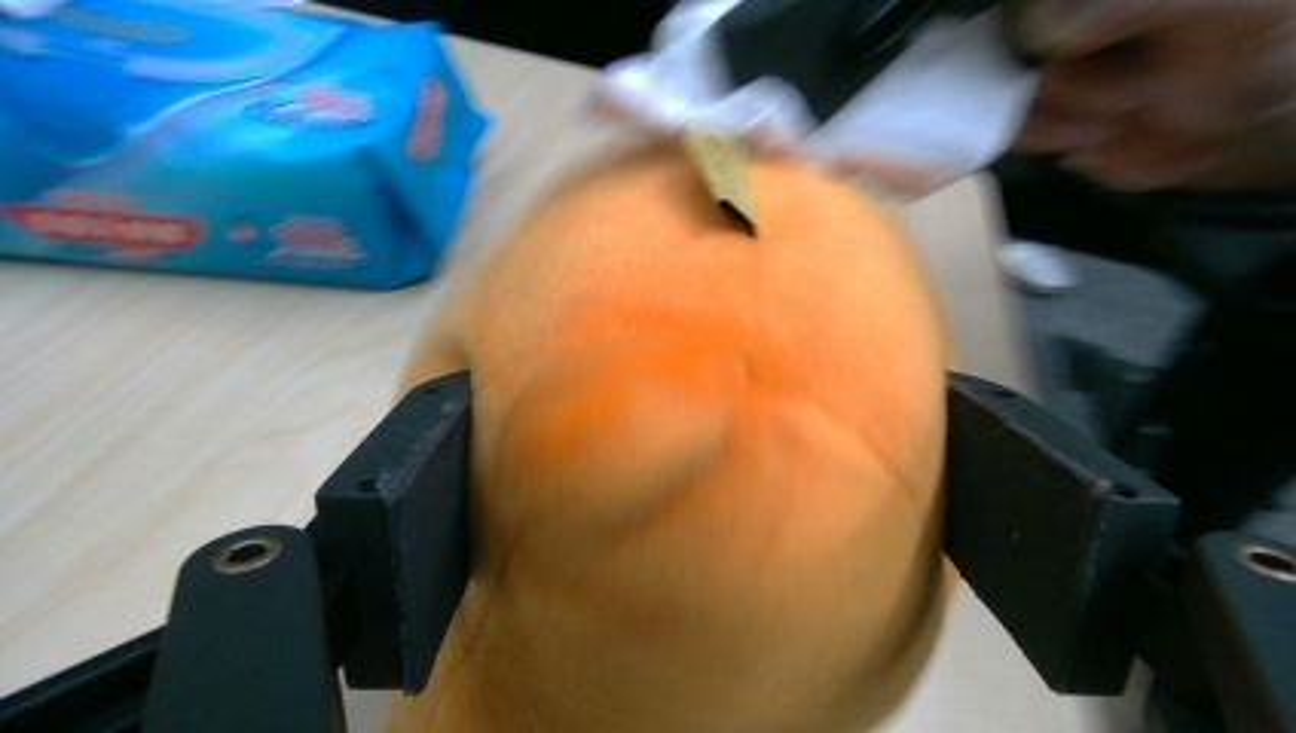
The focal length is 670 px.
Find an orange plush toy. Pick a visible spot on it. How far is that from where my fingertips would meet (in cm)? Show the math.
Where the fingertips would meet: pixel (704, 410), depth ≈ 11.4 cm
Orange plush toy: pixel (704, 597), depth ≈ 6.7 cm
Forward = object depth - fingertip depth = 6.7 - 11.4 = -4.7 cm
Right of the fingertips ≈ -0.4 cm
Down from the fingertips ≈ 1.6 cm
Total distance = sqrt(forward^2 + right^2 + down^2) = sqrt((-4.7)^2 + (-0.4)^2 + 1.6^2) = 5.0 cm
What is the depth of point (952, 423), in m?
0.088
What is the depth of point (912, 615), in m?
0.077
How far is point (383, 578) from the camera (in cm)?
6.6
